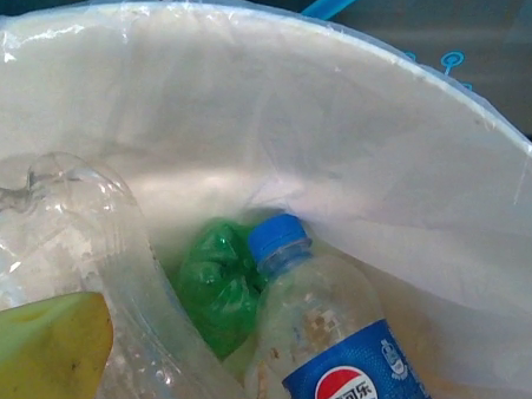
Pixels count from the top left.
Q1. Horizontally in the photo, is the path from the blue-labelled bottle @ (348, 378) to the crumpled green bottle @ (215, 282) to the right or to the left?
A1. Left.

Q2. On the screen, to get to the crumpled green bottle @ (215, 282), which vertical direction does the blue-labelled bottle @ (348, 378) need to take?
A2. Up.

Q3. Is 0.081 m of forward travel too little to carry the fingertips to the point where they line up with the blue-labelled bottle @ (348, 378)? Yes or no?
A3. No.

